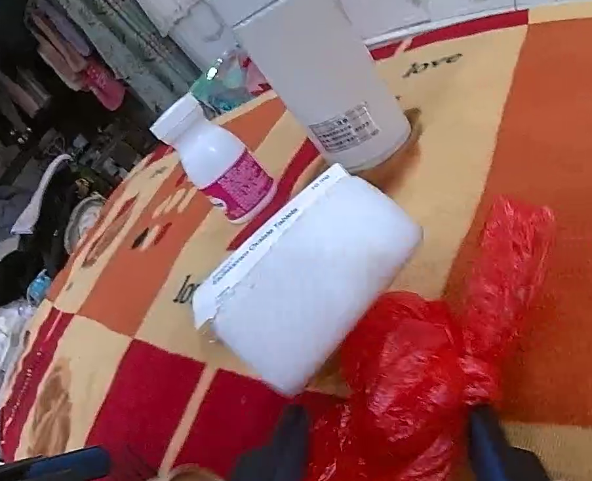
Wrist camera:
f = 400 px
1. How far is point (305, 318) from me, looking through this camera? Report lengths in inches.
about 4.1 in
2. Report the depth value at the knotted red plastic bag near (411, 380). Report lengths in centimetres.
about 9.6 cm
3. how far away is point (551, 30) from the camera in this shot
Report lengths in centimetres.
about 25.2 cm
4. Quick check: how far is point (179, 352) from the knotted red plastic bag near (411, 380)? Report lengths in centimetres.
about 20.4 cm
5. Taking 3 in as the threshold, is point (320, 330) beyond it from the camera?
yes
